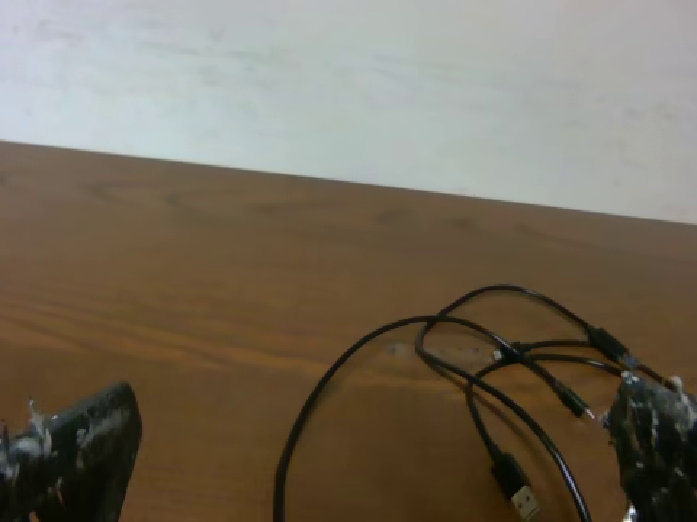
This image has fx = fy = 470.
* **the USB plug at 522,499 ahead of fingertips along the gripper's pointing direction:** 10.5 cm.
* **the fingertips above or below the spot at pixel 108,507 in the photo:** Above.
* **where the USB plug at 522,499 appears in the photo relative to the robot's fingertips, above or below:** Below.
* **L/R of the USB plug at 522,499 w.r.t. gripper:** Right.
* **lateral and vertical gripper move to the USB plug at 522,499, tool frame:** Right 8.4 cm; down 15.2 cm.
